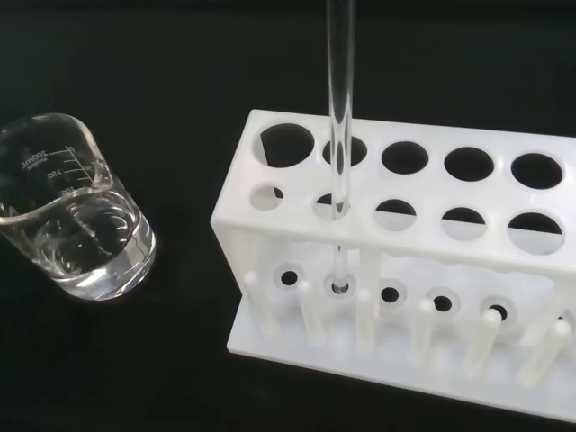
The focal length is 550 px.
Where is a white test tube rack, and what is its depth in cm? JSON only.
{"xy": [423, 184], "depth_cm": 24.6}
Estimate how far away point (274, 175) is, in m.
0.260
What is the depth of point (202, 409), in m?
0.293
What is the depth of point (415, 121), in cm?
38.5
